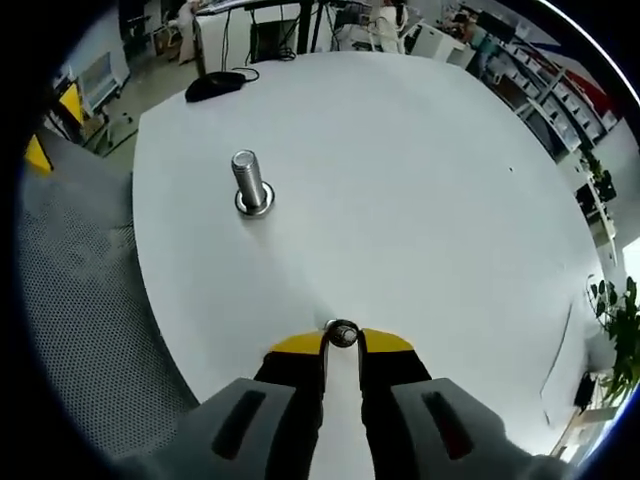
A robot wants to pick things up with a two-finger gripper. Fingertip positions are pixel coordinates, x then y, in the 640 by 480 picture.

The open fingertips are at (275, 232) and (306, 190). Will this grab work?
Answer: No

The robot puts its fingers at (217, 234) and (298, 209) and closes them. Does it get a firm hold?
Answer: No

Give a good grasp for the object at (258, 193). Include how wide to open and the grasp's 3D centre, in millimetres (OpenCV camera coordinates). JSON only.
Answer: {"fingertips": [[227, 194], [275, 177]], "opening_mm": 42, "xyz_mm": [-66, -42, 155]}

